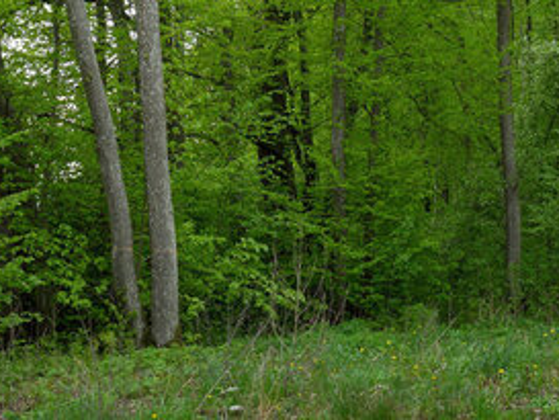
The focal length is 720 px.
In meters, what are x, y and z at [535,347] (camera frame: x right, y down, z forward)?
(2.65, 1.42, 7.39)

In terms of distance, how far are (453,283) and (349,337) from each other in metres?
6.10

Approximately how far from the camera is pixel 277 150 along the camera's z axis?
14.0 meters

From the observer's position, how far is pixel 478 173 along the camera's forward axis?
15920mm

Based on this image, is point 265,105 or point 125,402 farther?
point 265,105

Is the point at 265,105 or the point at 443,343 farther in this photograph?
the point at 265,105

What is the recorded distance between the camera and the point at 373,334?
33.3 feet

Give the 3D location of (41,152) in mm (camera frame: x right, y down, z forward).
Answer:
(-3463, -837, 10499)

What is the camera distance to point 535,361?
21.8ft

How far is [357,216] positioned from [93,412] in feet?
30.0

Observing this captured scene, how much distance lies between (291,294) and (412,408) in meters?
4.78

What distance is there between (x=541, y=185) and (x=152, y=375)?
11656mm

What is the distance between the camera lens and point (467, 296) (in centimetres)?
1476

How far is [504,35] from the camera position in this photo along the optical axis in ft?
47.0

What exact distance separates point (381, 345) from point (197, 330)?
3.63 meters

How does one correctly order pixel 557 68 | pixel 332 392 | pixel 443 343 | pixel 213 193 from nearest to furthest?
pixel 332 392, pixel 443 343, pixel 213 193, pixel 557 68

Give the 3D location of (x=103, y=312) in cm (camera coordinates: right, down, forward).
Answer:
(-272, 158, 1112)

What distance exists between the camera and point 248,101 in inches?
481

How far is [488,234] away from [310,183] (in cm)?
461

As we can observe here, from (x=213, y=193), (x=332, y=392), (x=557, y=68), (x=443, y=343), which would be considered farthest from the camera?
(x=557, y=68)

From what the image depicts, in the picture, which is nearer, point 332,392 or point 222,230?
point 332,392

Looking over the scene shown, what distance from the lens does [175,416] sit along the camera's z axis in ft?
17.4

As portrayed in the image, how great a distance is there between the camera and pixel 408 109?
55.2 feet
